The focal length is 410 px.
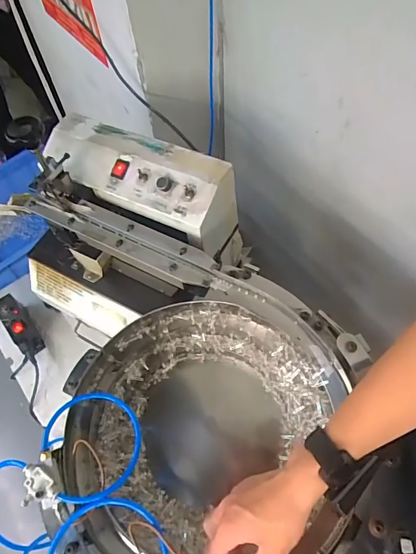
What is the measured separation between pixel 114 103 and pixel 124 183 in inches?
17.57

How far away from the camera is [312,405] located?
53.6 centimetres

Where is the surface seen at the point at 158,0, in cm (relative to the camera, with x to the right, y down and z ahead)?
(-9.2, -51.7, 76.7)

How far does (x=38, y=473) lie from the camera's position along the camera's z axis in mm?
439

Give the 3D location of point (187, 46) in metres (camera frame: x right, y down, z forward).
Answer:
(-0.046, -0.520, 0.923)

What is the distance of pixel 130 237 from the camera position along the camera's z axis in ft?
2.11

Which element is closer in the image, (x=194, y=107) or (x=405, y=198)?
(x=405, y=198)

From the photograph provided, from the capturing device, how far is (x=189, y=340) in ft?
1.99

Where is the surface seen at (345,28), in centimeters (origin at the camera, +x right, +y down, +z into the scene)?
(19.2, -34.7, 57.1)

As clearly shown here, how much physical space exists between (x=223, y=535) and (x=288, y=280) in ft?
2.77

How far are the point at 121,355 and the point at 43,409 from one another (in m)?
0.36

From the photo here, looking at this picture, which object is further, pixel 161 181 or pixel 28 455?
pixel 28 455

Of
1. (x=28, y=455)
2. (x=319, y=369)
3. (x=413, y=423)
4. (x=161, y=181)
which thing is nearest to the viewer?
(x=413, y=423)

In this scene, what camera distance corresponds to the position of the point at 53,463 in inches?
18.15

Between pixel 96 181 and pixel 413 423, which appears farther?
pixel 96 181

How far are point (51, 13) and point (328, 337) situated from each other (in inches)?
36.72

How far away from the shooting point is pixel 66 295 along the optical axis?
2.595ft

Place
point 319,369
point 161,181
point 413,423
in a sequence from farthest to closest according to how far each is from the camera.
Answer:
point 161,181 > point 319,369 > point 413,423

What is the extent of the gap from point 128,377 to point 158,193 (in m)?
0.28

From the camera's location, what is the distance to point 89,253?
0.70m

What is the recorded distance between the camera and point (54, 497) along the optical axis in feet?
1.41

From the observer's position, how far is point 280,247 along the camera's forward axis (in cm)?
117.7

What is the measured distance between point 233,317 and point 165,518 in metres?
0.27
